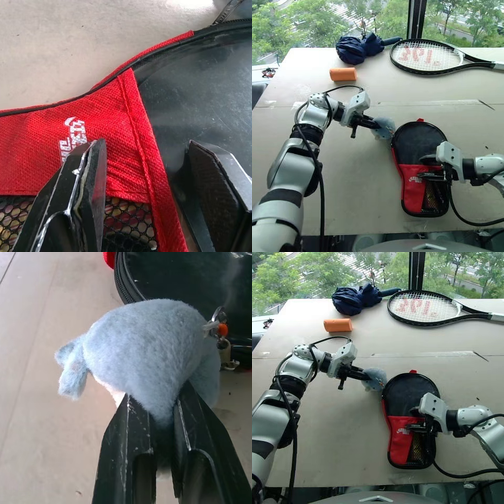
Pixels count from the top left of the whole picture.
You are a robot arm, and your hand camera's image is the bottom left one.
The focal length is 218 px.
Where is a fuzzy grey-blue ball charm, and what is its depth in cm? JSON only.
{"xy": [147, 353], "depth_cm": 7.0}
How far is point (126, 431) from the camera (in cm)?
6.1
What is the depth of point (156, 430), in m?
0.067
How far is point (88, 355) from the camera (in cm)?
8.2
